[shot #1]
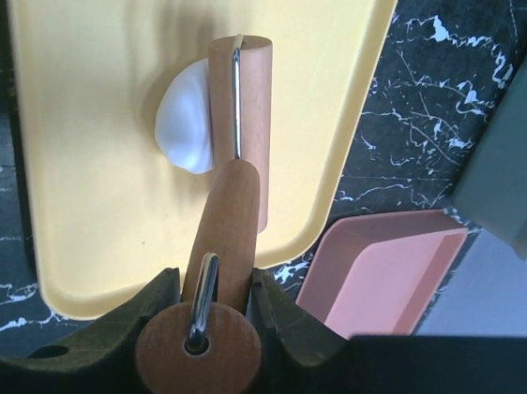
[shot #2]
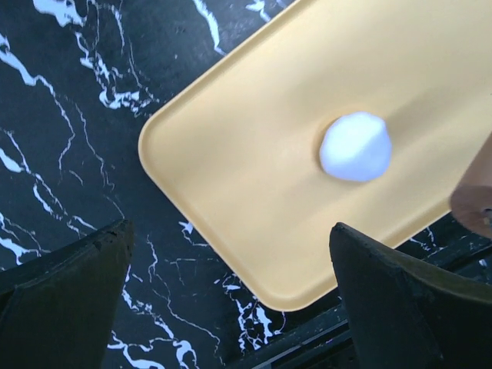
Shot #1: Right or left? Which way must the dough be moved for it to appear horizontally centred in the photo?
right
